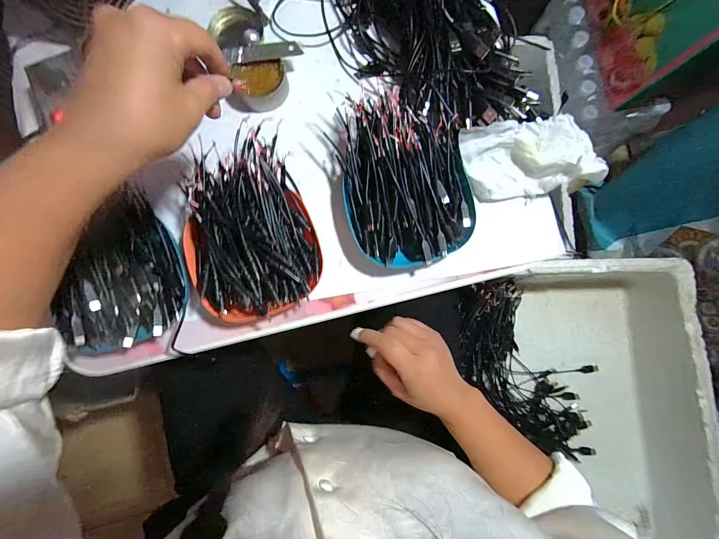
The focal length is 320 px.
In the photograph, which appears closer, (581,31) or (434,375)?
(434,375)

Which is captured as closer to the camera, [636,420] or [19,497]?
[19,497]

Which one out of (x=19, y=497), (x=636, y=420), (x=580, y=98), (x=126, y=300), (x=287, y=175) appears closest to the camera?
(x=19, y=497)

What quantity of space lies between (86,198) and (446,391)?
338 mm

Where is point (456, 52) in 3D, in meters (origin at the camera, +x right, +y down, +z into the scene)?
(0.109, -0.243, 0.355)

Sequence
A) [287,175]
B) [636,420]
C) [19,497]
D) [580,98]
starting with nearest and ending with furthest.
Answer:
[19,497] → [287,175] → [636,420] → [580,98]

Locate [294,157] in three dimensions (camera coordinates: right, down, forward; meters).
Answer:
(-0.078, -0.135, 0.380)

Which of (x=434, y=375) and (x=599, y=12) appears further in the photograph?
(x=599, y=12)

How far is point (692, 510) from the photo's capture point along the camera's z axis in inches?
22.18

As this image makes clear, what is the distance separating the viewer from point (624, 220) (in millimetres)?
709

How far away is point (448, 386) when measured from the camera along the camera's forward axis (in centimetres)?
33.6

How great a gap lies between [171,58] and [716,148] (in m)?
0.751

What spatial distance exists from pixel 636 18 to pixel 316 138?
68.4cm

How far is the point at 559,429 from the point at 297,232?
681 mm

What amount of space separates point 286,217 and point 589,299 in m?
0.703

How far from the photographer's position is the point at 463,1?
1.251 feet

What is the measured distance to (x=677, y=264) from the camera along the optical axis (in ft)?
1.829

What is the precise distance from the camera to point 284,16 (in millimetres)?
398

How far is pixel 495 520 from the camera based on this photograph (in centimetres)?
23.4

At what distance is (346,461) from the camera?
28.0cm

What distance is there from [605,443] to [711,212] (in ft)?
1.689

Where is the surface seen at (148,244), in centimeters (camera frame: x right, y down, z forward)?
(-21.8, -2.6, 32.8)

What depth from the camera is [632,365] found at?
26.33 inches
